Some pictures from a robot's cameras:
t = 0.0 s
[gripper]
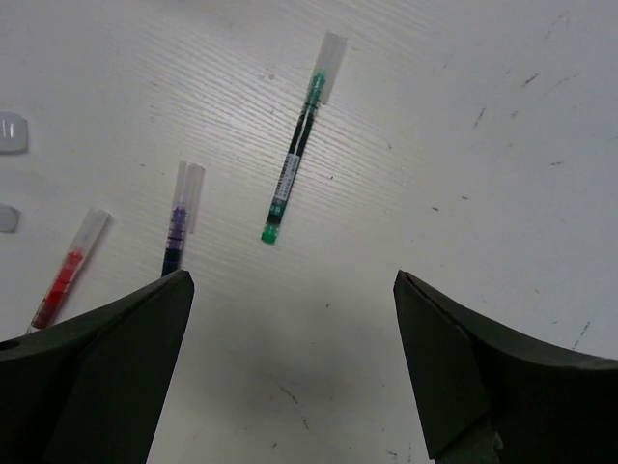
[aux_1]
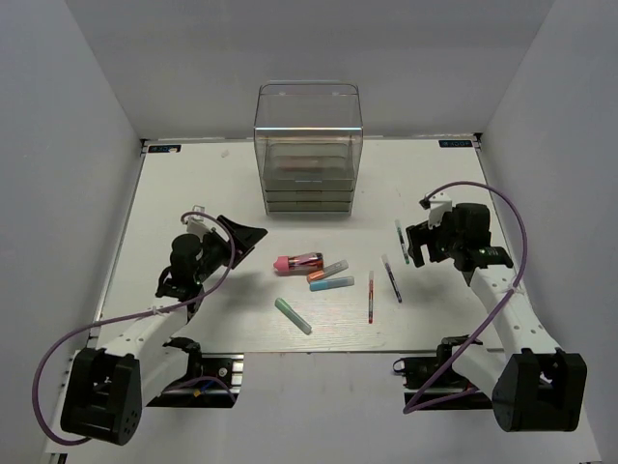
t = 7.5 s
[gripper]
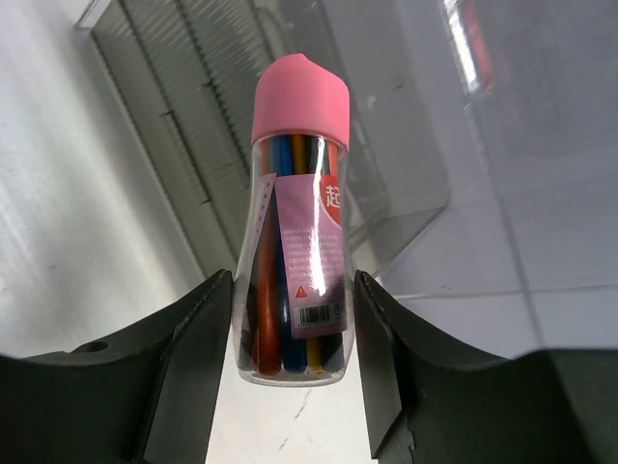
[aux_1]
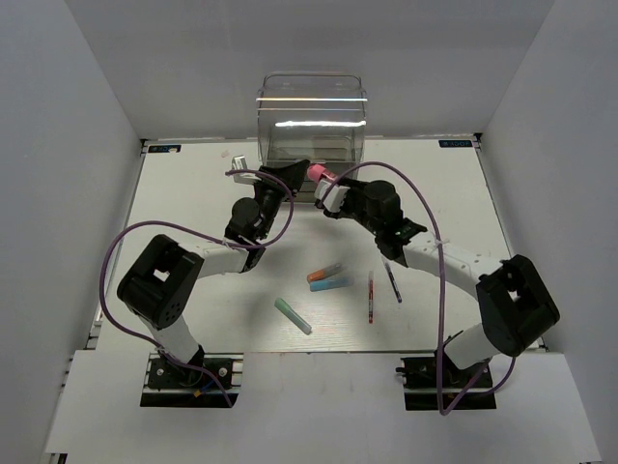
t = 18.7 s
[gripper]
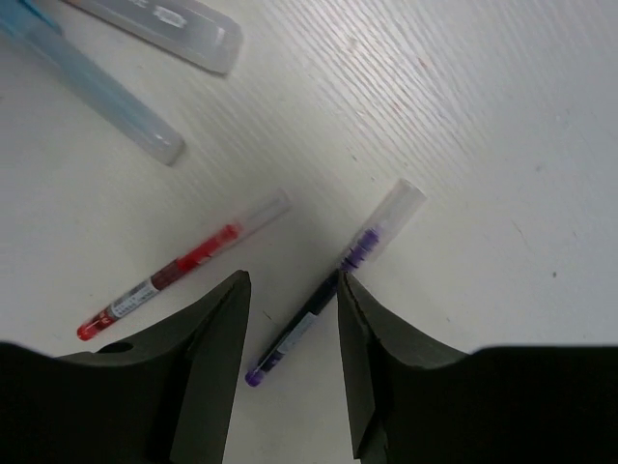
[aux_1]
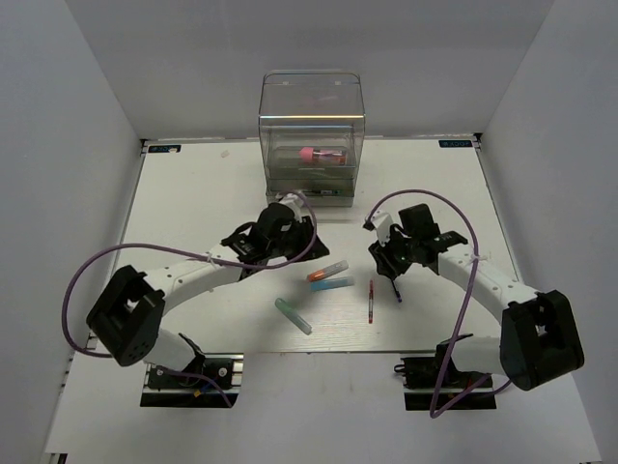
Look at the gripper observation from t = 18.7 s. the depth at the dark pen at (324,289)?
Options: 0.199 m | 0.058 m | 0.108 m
0.199 m

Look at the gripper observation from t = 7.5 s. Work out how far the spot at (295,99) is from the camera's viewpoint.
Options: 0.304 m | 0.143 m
0.143 m

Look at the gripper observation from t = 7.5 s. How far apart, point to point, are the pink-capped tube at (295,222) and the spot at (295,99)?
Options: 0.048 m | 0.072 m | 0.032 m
0.048 m

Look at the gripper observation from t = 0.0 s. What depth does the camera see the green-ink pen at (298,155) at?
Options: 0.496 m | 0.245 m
0.245 m

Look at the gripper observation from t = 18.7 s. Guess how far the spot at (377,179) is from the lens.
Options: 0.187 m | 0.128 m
0.187 m

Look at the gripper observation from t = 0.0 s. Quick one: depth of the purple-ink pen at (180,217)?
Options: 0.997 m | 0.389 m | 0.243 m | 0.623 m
0.243 m

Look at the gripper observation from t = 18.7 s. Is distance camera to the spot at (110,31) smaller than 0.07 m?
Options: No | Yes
No

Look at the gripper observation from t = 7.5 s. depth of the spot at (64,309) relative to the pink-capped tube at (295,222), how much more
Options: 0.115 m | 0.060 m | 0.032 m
0.115 m

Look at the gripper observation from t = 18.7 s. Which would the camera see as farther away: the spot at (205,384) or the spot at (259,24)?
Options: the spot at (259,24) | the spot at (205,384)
the spot at (259,24)

